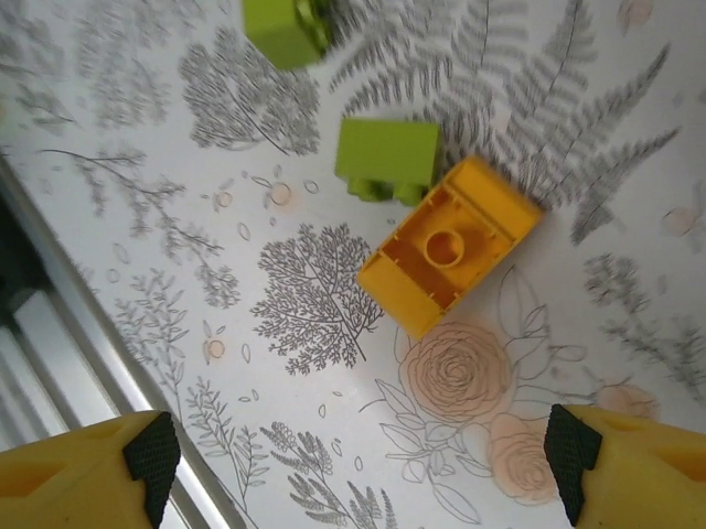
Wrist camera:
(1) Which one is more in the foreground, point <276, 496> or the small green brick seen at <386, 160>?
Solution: small green brick seen at <386, 160>
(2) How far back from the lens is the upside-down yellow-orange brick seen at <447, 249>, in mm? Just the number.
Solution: 144
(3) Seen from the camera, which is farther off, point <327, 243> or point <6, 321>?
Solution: point <6, 321>
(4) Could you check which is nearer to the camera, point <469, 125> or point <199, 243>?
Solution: point <469, 125>
